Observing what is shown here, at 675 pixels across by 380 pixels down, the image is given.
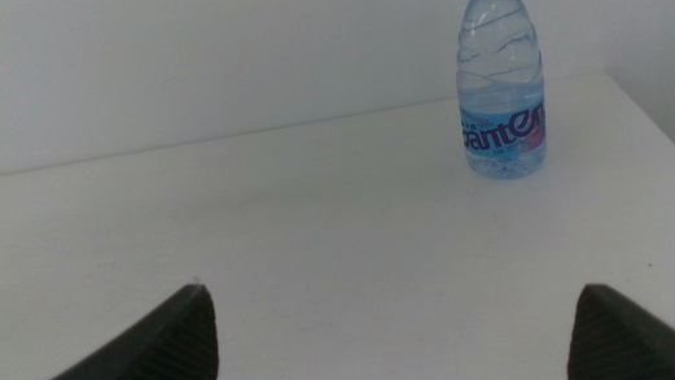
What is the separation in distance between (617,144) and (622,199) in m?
0.084

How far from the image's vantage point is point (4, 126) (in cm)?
65.5

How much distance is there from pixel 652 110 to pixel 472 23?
0.310 m

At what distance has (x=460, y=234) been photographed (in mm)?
417

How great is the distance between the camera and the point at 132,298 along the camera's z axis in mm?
428

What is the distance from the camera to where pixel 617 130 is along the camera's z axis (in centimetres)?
49.8

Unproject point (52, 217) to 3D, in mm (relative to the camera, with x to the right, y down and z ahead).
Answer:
(-270, 26, 567)

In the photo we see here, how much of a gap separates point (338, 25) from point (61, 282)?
0.340 meters

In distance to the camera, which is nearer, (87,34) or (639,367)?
(639,367)

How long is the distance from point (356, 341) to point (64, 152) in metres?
0.472

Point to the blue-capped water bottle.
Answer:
[503,69]

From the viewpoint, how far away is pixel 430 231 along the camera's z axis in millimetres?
425

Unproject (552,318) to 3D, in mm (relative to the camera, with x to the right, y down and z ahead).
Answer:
(122, 72, 331)

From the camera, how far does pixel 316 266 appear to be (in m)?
0.417

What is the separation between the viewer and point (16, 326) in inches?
16.82

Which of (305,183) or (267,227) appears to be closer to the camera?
(267,227)

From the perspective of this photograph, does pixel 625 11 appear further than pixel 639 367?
Yes

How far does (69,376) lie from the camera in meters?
0.083
